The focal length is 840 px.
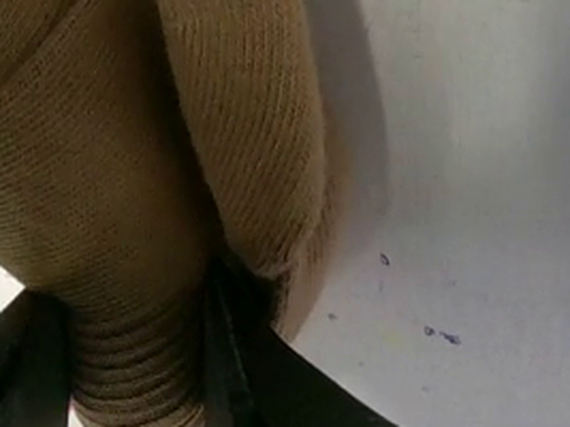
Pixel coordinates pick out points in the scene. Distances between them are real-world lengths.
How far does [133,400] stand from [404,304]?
48 mm

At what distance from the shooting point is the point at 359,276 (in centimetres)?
14.8

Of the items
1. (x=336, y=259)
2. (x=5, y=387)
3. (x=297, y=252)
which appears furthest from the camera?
(x=336, y=259)

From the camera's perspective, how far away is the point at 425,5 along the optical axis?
0.359 ft

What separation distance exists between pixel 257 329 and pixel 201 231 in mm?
22

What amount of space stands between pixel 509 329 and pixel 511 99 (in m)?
0.041

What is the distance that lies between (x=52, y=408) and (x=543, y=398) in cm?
7.7

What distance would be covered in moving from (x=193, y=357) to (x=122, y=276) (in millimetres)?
21

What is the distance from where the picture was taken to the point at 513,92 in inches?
4.35

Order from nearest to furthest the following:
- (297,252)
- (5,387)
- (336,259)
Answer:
(5,387) < (297,252) < (336,259)

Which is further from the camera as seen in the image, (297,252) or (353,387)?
(353,387)

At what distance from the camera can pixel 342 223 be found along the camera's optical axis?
0.143 metres

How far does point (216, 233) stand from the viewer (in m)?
0.130

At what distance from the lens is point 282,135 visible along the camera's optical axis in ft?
0.351

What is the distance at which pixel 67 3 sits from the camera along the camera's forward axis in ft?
0.346

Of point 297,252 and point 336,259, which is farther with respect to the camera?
point 336,259

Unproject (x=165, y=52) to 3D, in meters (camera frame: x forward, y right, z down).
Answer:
(0.114, -0.017, -0.022)

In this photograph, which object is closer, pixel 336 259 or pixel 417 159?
pixel 417 159

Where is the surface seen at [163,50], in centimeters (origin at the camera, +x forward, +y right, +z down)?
(11.4, -1.7, -2.2)

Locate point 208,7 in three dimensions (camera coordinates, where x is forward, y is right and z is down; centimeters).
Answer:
(10.1, -0.9, -2.5)

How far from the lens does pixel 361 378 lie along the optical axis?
0.165 metres

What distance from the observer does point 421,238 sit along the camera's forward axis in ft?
0.441
